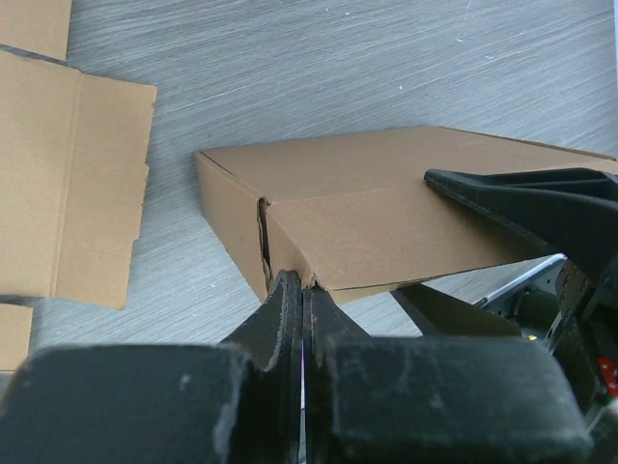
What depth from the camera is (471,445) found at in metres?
0.029

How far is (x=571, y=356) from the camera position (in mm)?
141

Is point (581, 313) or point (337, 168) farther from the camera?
point (337, 168)

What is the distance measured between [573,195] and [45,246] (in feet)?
1.108

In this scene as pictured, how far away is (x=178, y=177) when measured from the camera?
12.84 inches

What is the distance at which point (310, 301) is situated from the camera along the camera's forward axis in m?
0.108

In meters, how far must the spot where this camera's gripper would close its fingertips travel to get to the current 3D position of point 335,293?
0.020

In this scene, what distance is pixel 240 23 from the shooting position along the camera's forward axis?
1.066 ft

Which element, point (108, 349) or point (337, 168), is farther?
point (337, 168)

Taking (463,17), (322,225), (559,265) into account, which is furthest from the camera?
(559,265)

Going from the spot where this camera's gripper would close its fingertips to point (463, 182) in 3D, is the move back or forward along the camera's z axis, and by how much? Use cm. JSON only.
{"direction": "forward", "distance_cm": 2.8}

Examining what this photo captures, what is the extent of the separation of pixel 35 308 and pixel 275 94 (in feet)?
0.886

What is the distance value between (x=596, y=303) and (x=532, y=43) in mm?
439

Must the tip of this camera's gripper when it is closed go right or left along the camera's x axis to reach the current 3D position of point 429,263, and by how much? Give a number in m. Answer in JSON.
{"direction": "right", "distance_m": 0.050}

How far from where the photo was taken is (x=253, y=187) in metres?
0.201

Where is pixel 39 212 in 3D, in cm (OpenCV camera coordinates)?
(-20.8, -1.7, 28.8)

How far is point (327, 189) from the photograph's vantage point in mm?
192

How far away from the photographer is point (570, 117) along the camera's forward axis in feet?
1.685

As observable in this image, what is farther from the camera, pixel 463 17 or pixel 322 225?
pixel 463 17

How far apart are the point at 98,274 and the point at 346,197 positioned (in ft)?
0.730

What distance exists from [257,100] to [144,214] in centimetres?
14.1

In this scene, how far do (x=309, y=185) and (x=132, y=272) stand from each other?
0.669 feet

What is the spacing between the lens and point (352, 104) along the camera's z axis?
0.380 m

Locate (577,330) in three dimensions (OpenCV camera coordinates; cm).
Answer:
(10.4, 3.7, 14.5)

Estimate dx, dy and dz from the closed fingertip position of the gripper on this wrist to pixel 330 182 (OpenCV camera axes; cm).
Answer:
(1.5, -4.6, 5.7)

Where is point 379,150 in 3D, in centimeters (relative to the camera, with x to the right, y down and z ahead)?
(5.3, -6.4, 29.0)

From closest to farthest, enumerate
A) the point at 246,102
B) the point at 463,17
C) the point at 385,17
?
the point at 246,102
the point at 385,17
the point at 463,17
